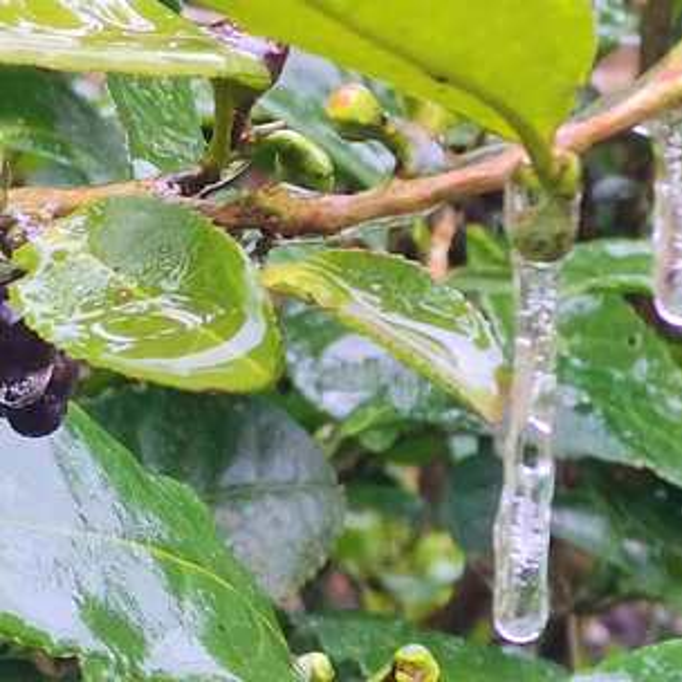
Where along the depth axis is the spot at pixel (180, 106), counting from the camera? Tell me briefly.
The depth of the spot at pixel (180, 106) is 44.9 cm.

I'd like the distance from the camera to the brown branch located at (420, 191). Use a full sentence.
The brown branch located at (420, 191) has a depth from the camera of 38.8 cm.

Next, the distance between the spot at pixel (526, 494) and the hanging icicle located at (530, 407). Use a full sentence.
The actual distance between the spot at pixel (526, 494) and the hanging icicle located at (530, 407) is close to 1.8 cm.

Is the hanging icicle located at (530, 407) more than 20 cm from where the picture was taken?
yes

